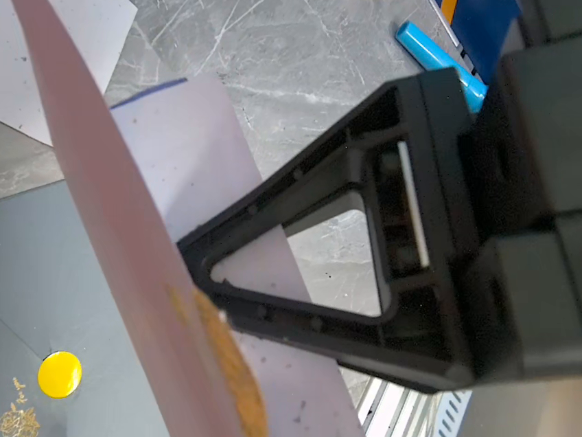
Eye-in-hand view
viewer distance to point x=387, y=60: 526 mm
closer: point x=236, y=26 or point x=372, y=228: point x=372, y=228
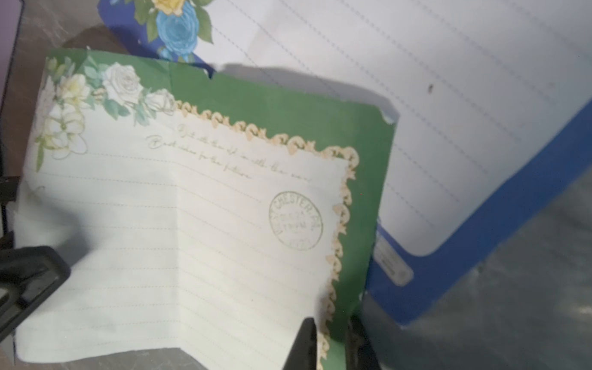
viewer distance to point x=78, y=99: 118 mm
